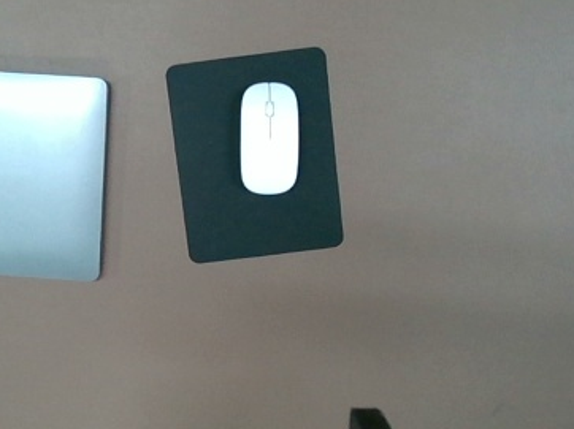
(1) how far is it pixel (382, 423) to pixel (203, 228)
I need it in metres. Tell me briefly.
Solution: ~0.510 metres
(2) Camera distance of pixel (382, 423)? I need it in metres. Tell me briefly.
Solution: Estimated at 0.147 metres.
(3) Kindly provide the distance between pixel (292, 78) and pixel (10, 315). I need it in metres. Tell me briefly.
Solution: I'd say 0.392 metres.
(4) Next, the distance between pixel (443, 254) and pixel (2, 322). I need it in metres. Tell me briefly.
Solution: Roughly 0.479 metres in a straight line.
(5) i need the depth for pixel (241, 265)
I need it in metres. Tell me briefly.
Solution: Looks like 0.655 metres.
